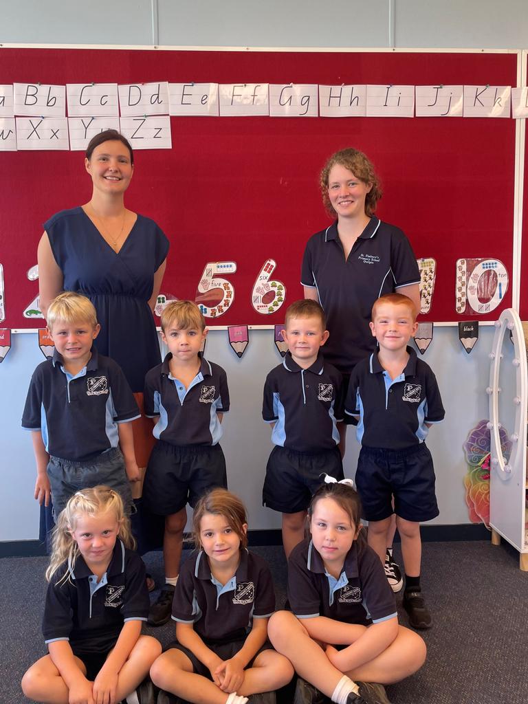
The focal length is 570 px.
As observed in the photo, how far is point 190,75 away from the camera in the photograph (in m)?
2.47

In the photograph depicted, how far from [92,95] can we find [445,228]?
5.43ft

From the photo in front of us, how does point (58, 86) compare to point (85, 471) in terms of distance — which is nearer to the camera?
point (85, 471)

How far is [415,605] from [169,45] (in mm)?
2465

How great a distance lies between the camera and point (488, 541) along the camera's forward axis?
273cm

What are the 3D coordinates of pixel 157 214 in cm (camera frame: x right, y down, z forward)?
(-47, -61, 254)

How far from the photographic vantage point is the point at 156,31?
2.46 m

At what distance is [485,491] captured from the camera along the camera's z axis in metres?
2.72

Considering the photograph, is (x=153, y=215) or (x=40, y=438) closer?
(x=40, y=438)

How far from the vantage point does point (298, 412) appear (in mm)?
2084

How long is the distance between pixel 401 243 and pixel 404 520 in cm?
103

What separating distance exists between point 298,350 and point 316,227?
77 centimetres

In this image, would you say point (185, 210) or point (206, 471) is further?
point (185, 210)

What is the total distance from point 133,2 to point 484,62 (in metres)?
1.55

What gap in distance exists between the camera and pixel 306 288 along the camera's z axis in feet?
7.64

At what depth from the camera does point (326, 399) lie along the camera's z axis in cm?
209

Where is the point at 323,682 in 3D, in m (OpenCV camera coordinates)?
(0.16, 0.91, 1.58)

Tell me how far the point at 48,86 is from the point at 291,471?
190 centimetres

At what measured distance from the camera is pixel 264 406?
2.19 metres

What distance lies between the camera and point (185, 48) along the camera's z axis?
8.05ft

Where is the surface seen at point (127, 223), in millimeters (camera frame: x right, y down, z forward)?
(-515, -486, 2164)
